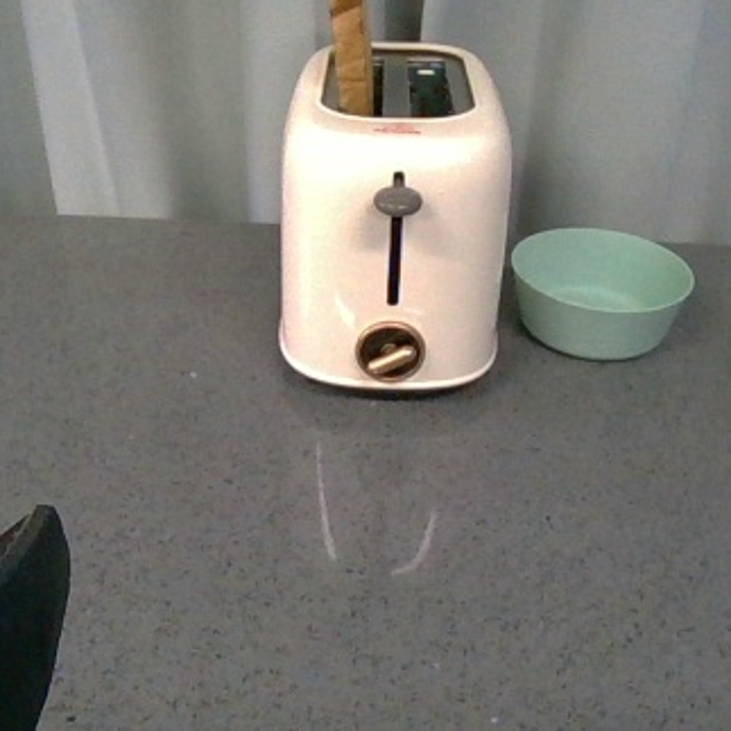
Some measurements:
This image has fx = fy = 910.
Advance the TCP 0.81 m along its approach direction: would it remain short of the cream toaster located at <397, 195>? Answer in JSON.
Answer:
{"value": false}
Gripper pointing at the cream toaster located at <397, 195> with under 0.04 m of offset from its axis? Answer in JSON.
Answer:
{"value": false}
